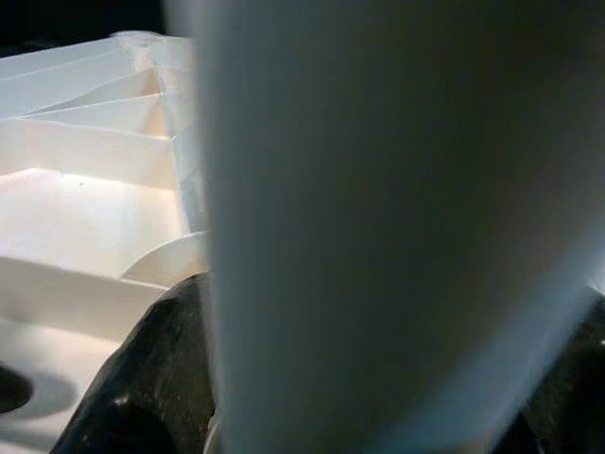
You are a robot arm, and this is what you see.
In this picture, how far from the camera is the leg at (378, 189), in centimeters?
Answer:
5 cm from the camera.
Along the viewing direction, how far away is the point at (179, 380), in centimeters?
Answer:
Approximately 6 cm.
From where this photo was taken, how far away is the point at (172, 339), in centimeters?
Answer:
6 cm or so.
